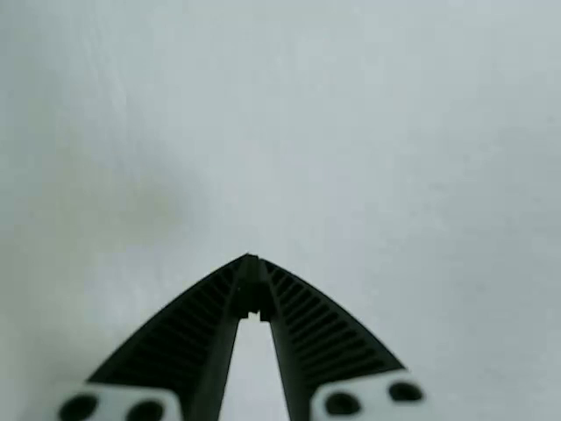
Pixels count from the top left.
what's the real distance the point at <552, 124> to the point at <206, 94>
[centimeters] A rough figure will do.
That's roughly 16 centimeters.
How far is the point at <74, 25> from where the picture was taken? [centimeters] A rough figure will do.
Depth: 19 centimeters.
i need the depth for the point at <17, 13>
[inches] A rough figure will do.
The point at <17, 13> sits about 8 inches away.
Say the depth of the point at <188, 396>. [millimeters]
77 millimeters.
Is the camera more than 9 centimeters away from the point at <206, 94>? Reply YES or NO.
YES
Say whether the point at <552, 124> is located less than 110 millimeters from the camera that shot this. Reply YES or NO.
NO
